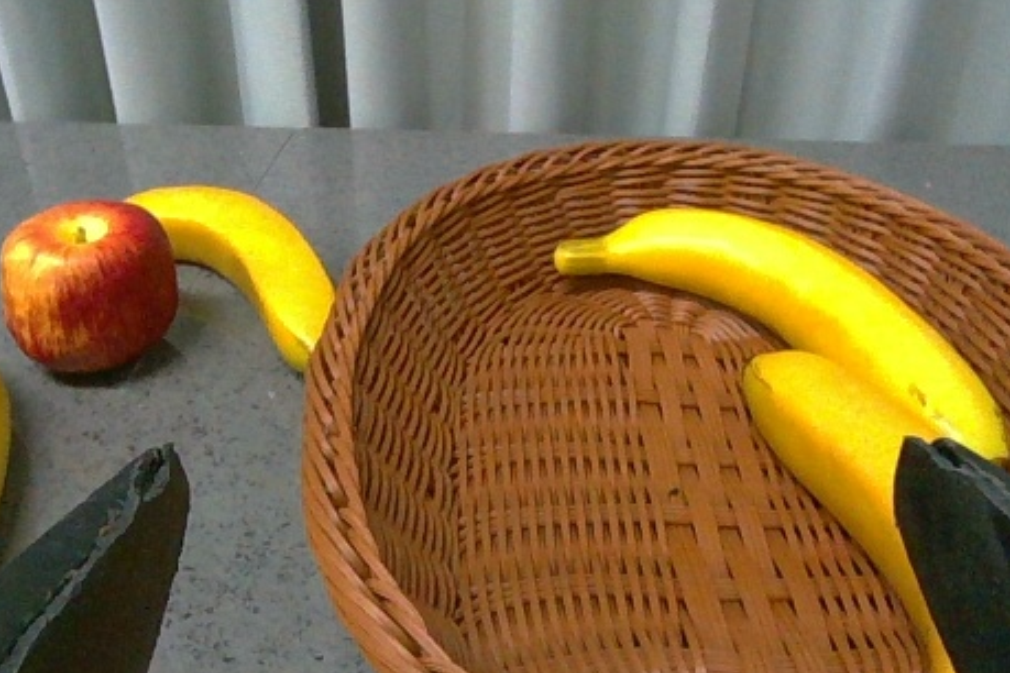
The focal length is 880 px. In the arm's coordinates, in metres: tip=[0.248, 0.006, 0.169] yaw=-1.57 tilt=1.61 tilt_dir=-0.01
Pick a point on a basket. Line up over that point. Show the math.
Basket: pixel (577, 564)
Going straight down, the gripper lands: below the picture
Gap right in the picture ≈ 0.030 m
Gap up in the picture ≈ 0.122 m
Picture right, in the arm's axes = (cos(yaw), sin(yaw)) = (cos(-1.57), sin(-1.57)) = (0.001, -1.000)
Picture up, in the arm's axes = (-sin(yaw), cos(yaw)) = (1.000, 0.001)
Move = gap right * picture right + gap up * picture up = 0.030 * (0.001, -1.000) + 0.122 * (1.000, 0.001) = (0.122, -0.030) m
Goal = tip + move = (0.248, 0.006) + (0.122, -0.030) = (0.370, -0.024) m
Length of the move = sqrt(0.122^2 + (-0.030)^2) = 0.126 m
Lined up to begin with (within 0.02 m)? 0.126 >= 0.02, so no
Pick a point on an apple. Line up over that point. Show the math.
Apple: pixel (86, 267)
Going straight down, the gripper lands: below the picture
Gap right in the picture ≈ -0.154 m
Gap up in the picture ≈ 0.232 m
Picture right, in the arm's axes = (cos(yaw), sin(yaw)) = (cos(-1.57), sin(-1.57)) = (0.001, -1.000)
Picture up, in the arm's axes = (-sin(yaw), cos(yaw)) = (1.000, 0.001)
Move = gap right * picture right + gap up * picture up = -0.154 * (0.001, -1.000) + 0.232 * (1.000, 0.001) = (0.232, 0.154) m
Goal = tip + move = (0.248, 0.006) + (0.232, 0.154) = (0.480, 0.160) m
Length of the move = sqrt(0.232^2 + 0.154^2) = 0.278 m
Lined up to begin with (within 0.02 m)? 0.278 >= 0.02, so no
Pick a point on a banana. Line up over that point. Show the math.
Banana: pixel (225, 229)
Going straight down, the gripper lands: below the picture
Gap right in the picture ≈ -0.116 m
Gap up in the picture ≈ 0.303 m
Picture right, in the arm's axes = (cos(yaw), sin(yaw)) = (cos(-1.57), sin(-1.57)) = (0.001, -1.000)
Picture up, in the arm's axes = (-sin(yaw), cos(yaw)) = (1.000, 0.001)
Move = gap right * picture right + gap up * picture up = -0.116 * (0.001, -1.000) + 0.303 * (1.000, 0.001) = (0.303, 0.116) m
Goal = tip + move = (0.248, 0.006) + (0.303, 0.116) = (0.551, 0.122) m
Length of the move = sqrt(0.303^2 + 0.116^2) = 0.324 m
Lined up to begin with (within 0.02 m)? 0.324 >= 0.02, so no
